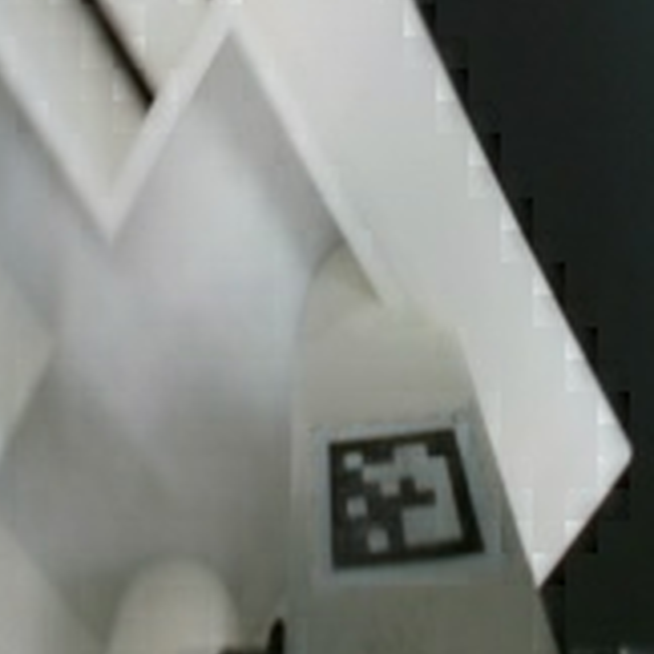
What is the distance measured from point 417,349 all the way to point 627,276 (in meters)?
0.075

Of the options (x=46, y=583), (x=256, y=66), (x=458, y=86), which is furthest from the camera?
(x=46, y=583)

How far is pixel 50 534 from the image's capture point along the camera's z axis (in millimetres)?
164

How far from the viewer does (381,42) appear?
0.111 metres

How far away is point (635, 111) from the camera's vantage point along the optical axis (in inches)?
5.59

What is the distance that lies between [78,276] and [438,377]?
9.2 cm

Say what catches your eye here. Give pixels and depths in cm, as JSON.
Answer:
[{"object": "tagged post", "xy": [405, 506], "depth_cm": 7.9}, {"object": "ribbed panel", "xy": [102, 272], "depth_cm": 14.9}]

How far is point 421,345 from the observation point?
4.34 inches

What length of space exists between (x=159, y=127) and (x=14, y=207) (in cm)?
5.0

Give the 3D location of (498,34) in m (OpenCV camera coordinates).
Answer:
(0.038, -0.036, 0.139)

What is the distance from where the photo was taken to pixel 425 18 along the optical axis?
13.8 cm

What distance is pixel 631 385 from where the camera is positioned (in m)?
0.157

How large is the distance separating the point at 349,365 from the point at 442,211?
0.030 metres

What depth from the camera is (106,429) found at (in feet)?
0.518

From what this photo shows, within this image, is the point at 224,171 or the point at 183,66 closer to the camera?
the point at 183,66

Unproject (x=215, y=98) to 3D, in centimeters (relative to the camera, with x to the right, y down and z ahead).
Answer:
(-2.4, -2.8, 14.1)

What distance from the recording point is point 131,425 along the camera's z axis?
15.8 cm
